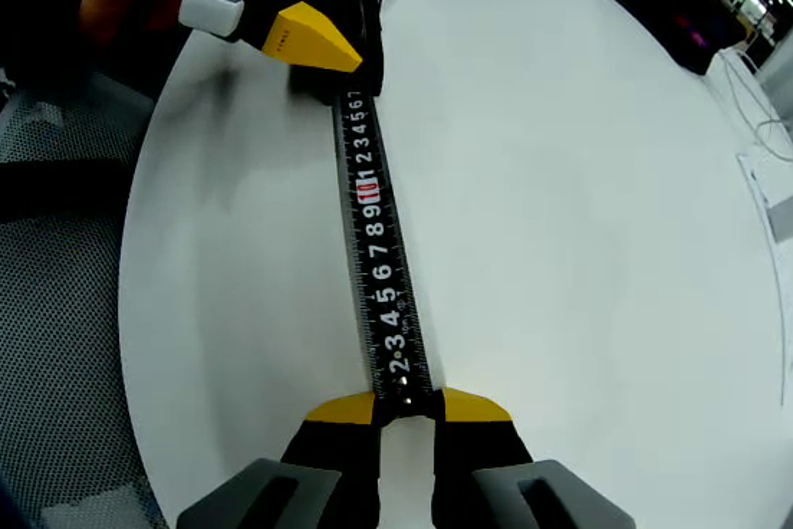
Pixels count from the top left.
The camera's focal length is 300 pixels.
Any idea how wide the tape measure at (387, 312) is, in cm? 2.3
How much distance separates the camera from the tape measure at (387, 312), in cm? 11.7
